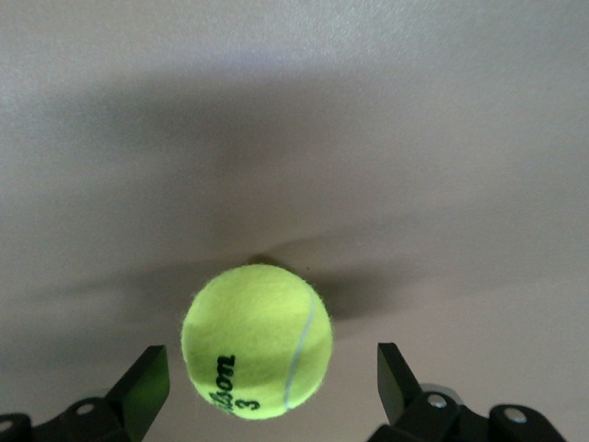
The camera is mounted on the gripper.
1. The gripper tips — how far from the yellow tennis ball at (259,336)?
0.028 m
